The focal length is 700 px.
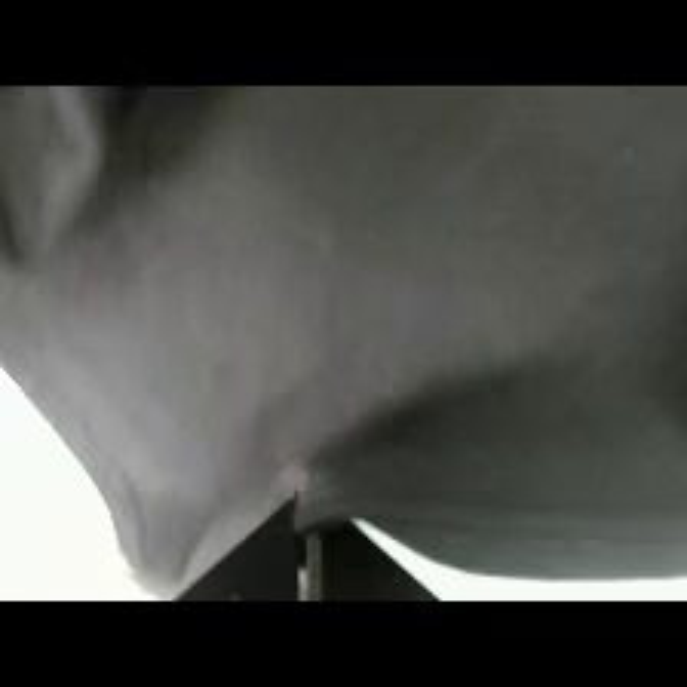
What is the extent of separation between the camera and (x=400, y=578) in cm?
14.0
